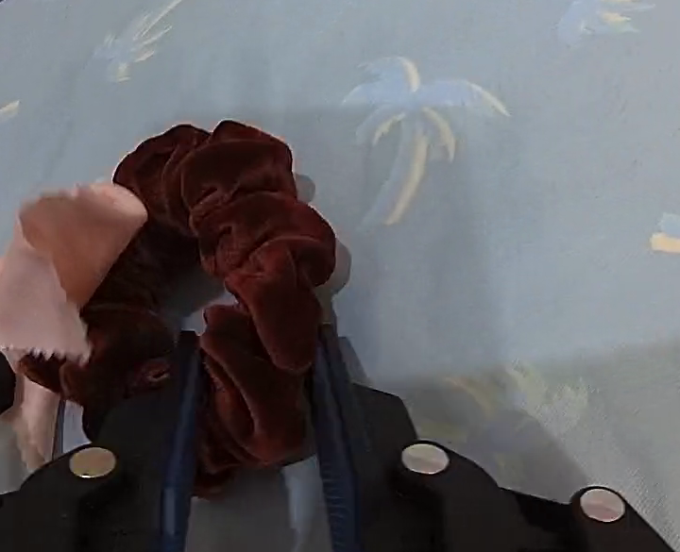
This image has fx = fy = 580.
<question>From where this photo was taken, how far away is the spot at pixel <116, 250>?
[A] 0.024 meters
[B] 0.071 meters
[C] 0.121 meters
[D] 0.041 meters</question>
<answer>C</answer>
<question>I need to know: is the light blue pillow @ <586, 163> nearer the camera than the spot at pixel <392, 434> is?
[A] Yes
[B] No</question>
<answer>B</answer>
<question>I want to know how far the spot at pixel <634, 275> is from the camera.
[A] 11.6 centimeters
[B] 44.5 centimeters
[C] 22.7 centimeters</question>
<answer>A</answer>
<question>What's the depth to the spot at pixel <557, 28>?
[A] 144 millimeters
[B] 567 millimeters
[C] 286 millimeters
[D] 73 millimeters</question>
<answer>A</answer>
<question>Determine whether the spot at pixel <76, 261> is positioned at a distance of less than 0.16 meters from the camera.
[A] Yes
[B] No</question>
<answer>A</answer>
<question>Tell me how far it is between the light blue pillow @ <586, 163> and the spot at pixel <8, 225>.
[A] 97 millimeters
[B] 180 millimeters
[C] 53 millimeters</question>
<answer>B</answer>
